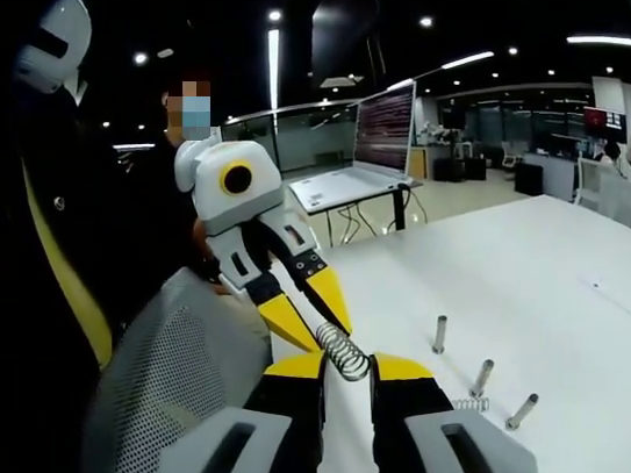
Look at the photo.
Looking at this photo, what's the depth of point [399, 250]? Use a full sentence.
The camera is separated from point [399, 250] by 55.2 centimetres.
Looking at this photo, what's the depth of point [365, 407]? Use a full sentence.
The camera is separated from point [365, 407] by 22.1 centimetres.
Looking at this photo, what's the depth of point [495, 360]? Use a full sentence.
The camera is separated from point [495, 360] by 21.7 centimetres.
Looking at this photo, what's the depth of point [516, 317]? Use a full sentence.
The camera is separated from point [516, 317] by 26.5 centimetres.
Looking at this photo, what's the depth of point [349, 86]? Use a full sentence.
The camera is separated from point [349, 86] by 467.7 centimetres.
